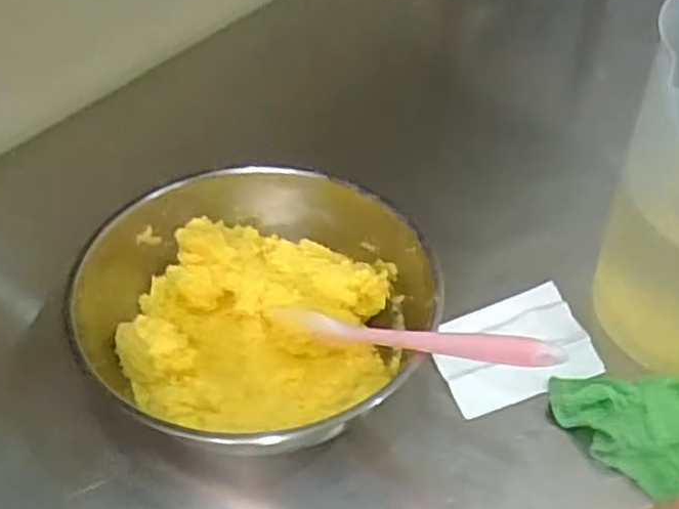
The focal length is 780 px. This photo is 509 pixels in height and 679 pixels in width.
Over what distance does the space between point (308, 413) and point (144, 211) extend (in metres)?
0.23

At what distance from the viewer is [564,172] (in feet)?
4.99

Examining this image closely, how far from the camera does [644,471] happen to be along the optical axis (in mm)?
559

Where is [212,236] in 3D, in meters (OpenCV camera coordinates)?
(-0.102, -0.014, 0.645)

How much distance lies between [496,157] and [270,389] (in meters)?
1.12

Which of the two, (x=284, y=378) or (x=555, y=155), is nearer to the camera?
(x=284, y=378)

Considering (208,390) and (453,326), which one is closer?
(208,390)

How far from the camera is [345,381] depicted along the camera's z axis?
56.9cm

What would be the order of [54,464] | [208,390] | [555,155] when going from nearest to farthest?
1. [208,390]
2. [54,464]
3. [555,155]

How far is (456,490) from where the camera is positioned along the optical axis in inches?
22.07

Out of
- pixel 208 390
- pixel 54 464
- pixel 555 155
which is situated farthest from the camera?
pixel 555 155

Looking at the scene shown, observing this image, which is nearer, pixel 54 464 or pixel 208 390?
pixel 208 390

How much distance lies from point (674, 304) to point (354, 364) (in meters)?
0.26

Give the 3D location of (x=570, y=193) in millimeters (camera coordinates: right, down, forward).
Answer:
(473, -125, 1574)

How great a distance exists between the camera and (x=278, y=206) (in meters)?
0.69

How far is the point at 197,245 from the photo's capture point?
64.4cm

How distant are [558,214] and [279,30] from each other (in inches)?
29.18

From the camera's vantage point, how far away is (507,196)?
5.239 ft

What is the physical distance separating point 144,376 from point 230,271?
0.11 metres

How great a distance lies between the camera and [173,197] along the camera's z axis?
2.180 ft

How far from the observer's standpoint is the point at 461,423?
0.59 m

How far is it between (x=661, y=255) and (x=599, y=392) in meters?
0.12

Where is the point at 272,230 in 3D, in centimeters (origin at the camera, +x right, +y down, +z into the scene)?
(-5.9, -2.0, 70.3)
